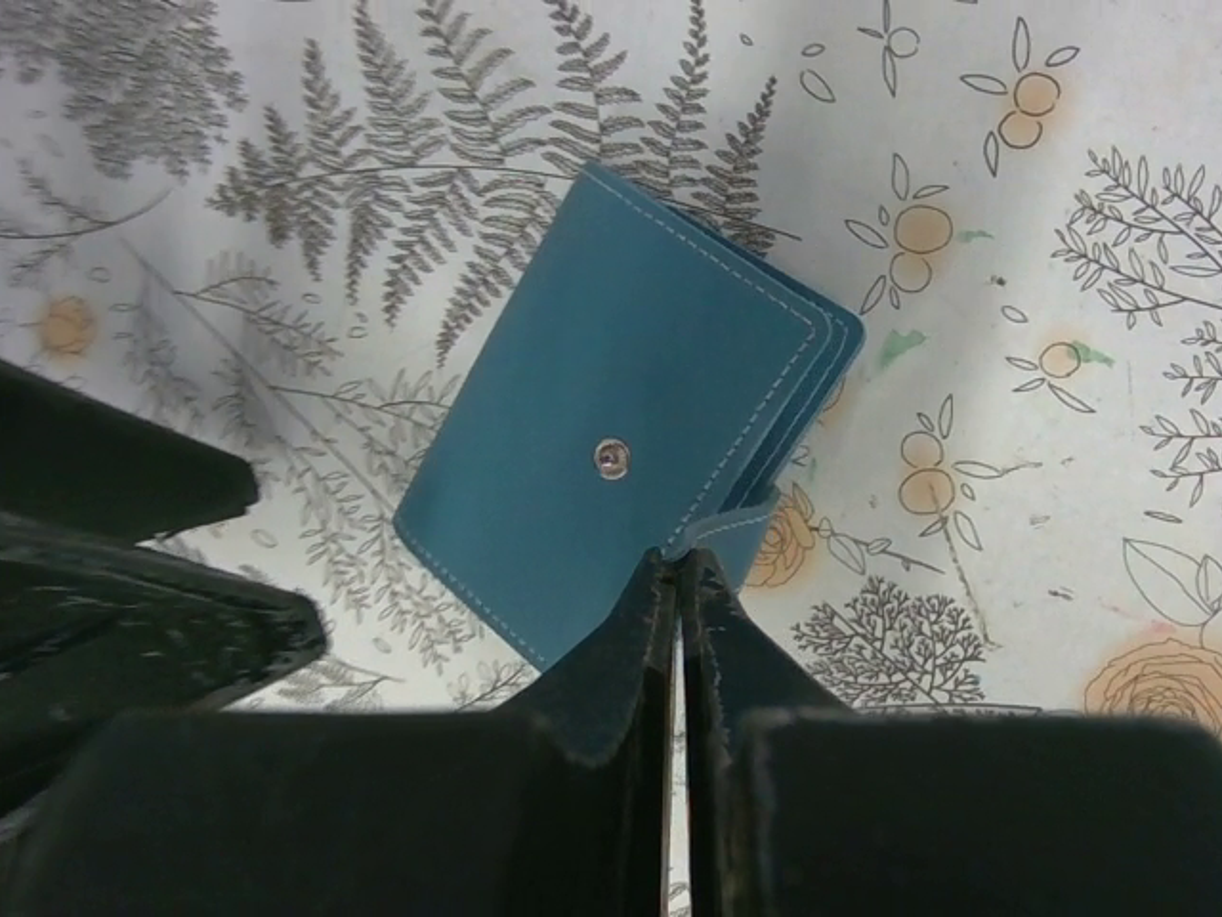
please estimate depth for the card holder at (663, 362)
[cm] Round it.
18
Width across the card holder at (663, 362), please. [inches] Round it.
3
